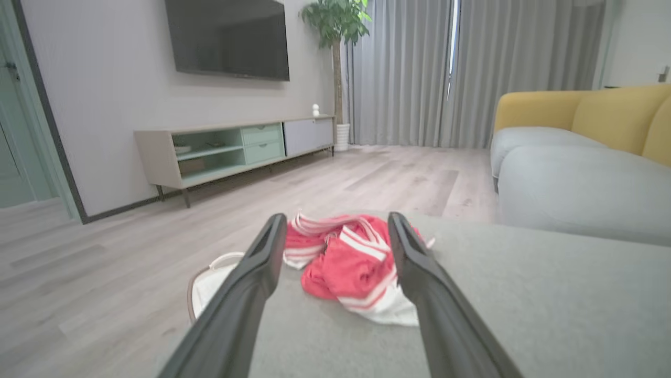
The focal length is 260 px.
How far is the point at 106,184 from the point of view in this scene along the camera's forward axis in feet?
5.070

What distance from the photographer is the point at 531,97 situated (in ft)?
7.396

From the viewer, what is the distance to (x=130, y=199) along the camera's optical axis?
167.7cm

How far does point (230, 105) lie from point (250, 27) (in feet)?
2.244

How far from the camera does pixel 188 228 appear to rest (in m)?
1.401

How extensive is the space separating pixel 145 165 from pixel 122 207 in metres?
0.310

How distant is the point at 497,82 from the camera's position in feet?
9.830

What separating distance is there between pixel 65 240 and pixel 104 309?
832mm

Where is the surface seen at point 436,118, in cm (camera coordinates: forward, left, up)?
(343.0, -135.1, 110.6)

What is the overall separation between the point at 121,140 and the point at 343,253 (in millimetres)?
1912

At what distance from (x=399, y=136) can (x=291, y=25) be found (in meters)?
1.971

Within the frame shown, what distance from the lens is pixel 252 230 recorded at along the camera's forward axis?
1343 mm

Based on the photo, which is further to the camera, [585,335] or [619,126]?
[619,126]

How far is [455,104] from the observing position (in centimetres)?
327.2

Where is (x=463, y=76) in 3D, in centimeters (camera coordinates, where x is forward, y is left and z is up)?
(314.1, -158.1, 154.4)

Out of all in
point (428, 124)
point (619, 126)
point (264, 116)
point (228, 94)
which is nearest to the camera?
point (619, 126)

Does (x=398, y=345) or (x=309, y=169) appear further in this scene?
(x=309, y=169)

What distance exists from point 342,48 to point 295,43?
3.902ft

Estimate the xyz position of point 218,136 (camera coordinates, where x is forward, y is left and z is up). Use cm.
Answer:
(205.5, 94.7, 52.0)

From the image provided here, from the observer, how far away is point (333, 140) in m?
3.122

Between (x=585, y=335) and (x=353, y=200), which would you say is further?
(x=353, y=200)

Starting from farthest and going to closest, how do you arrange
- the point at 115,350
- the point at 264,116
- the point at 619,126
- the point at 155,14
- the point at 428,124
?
the point at 428,124 > the point at 264,116 > the point at 155,14 > the point at 619,126 > the point at 115,350

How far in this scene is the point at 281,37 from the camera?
2.472 meters
